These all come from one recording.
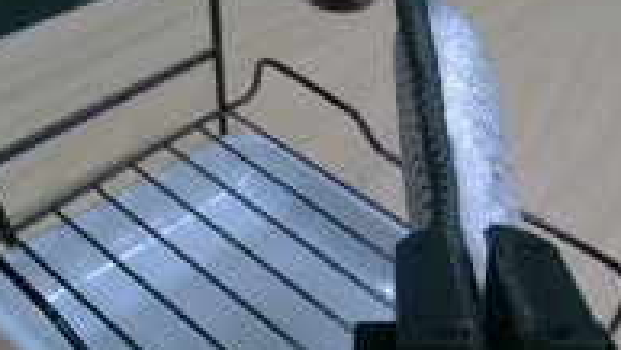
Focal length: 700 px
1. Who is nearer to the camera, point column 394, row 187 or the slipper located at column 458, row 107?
The slipper located at column 458, row 107 sits closer.
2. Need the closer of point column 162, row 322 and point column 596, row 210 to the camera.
Point column 162, row 322 is closer.
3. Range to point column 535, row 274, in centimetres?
It's about 9 centimetres away.
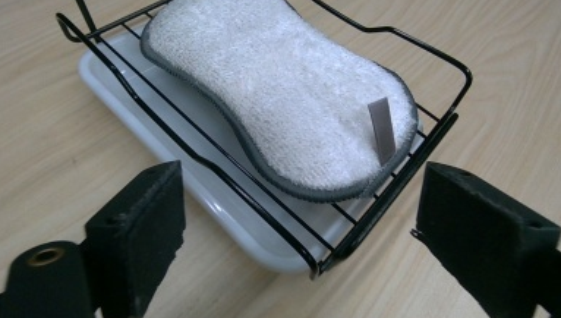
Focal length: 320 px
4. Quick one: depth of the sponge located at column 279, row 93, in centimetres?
That's 16 centimetres.
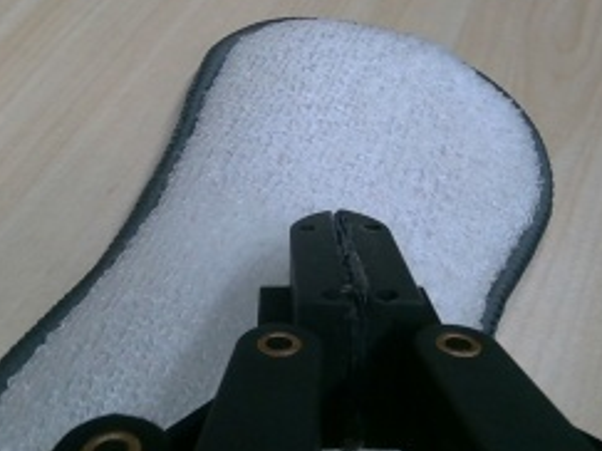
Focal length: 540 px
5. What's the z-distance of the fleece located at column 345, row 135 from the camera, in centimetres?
The camera is 16 centimetres from the fleece located at column 345, row 135.
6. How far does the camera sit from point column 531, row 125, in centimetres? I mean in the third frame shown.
About 17 centimetres.
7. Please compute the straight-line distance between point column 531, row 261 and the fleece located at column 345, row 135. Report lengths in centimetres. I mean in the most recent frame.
roughly 6 centimetres
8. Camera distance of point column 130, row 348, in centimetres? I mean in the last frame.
It's about 12 centimetres away.
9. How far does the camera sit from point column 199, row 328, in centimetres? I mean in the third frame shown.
That's 12 centimetres.
